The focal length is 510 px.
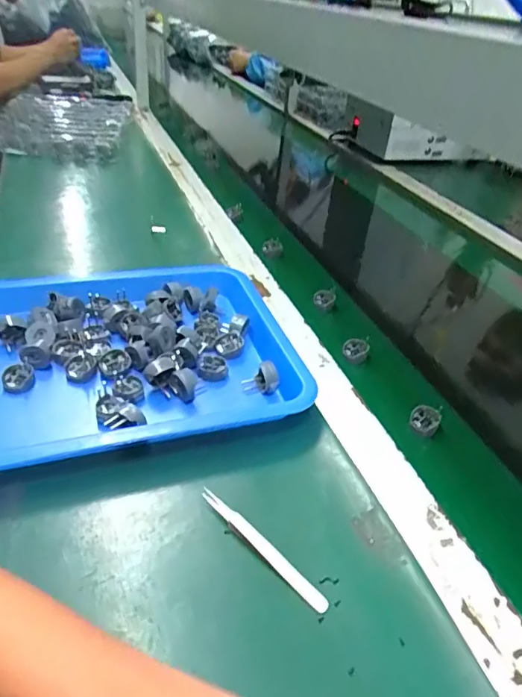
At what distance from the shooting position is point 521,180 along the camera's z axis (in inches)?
48.15

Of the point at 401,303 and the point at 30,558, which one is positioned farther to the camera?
the point at 401,303

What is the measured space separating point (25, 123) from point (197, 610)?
1.126 meters

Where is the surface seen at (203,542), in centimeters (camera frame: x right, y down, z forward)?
(-3.9, 13.3, 34.6)

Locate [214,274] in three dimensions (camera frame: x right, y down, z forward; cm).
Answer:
(-5.6, -8.8, 60.4)

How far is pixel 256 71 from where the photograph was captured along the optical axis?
1830 millimetres

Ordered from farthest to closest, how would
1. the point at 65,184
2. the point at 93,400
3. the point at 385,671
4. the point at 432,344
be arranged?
the point at 432,344 > the point at 65,184 > the point at 93,400 > the point at 385,671

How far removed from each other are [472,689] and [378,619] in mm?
59

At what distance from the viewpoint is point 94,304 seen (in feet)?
1.846

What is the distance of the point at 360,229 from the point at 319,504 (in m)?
1.037

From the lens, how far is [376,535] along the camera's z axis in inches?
13.98

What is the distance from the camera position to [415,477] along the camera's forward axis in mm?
410

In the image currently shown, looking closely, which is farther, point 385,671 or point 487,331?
point 487,331

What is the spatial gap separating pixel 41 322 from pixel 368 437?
1.079 feet

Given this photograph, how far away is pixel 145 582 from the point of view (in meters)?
0.320

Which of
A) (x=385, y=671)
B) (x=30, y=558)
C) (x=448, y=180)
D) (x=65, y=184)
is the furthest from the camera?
(x=448, y=180)

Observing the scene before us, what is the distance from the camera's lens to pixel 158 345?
48.6cm

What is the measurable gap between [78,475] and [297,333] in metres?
0.280

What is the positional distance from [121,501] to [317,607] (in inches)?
6.20

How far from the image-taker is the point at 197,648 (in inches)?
11.60

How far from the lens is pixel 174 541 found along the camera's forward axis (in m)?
0.344

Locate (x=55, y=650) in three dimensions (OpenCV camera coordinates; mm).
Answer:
(-96, 140, 235)
